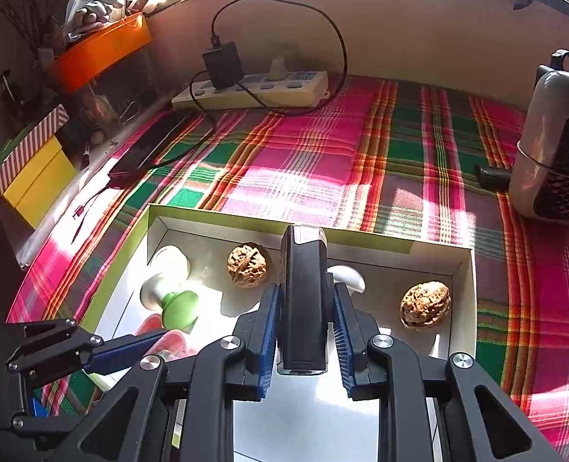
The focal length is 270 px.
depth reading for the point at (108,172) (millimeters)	310
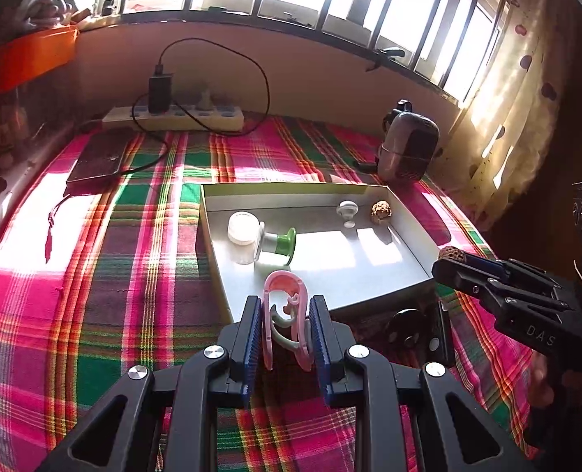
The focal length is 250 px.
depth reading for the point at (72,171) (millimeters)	221
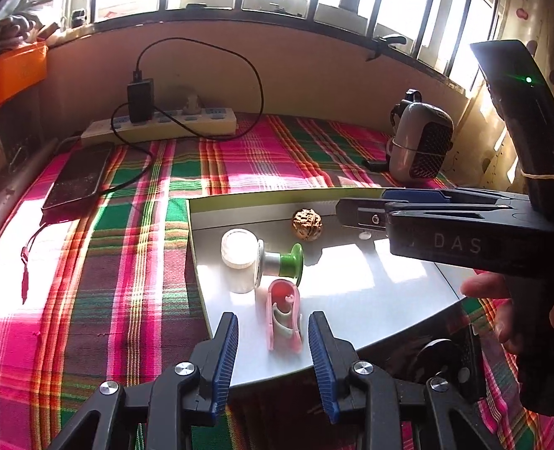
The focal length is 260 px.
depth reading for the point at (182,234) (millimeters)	212
